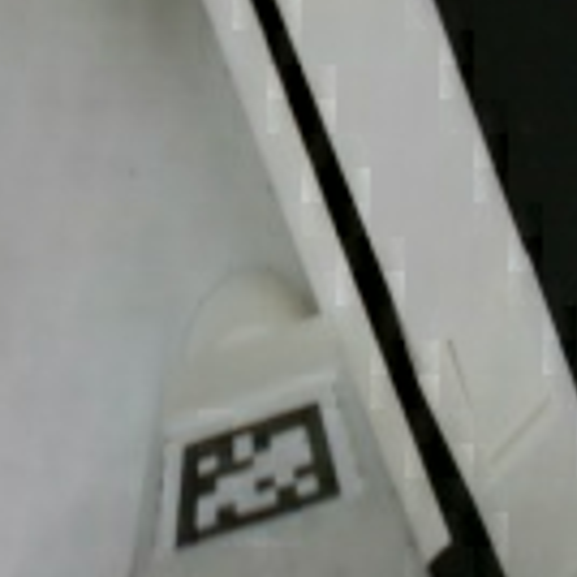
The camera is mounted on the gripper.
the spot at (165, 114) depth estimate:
14.2cm
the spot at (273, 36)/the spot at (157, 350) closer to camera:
the spot at (273, 36)
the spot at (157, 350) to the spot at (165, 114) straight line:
3.0cm
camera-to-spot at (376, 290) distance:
12.1cm
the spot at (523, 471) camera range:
11.5cm
